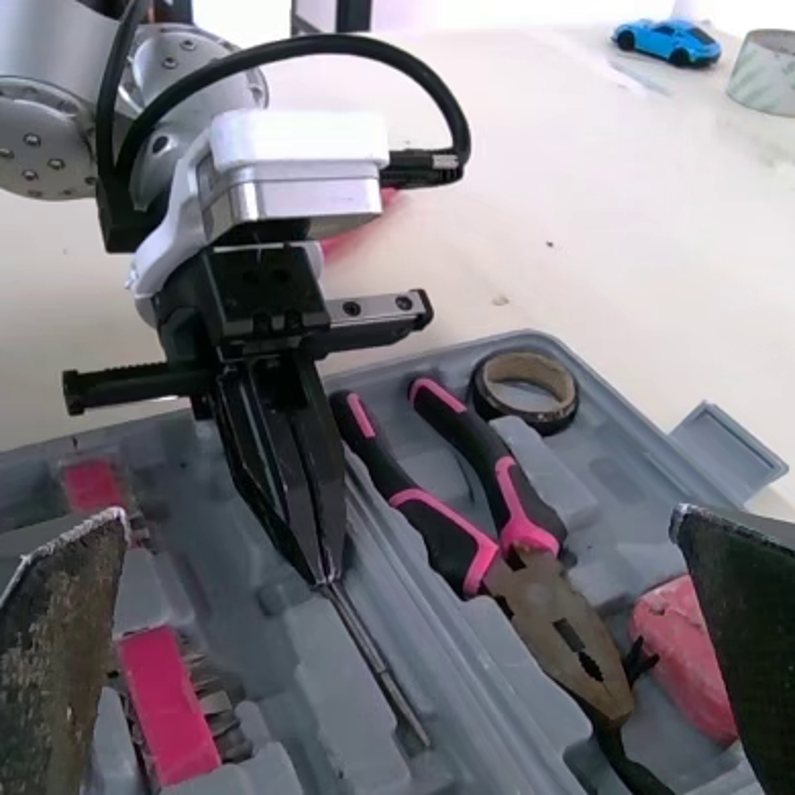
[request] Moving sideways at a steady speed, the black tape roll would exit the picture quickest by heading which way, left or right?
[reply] right
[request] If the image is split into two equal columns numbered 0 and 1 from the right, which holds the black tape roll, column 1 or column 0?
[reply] column 0
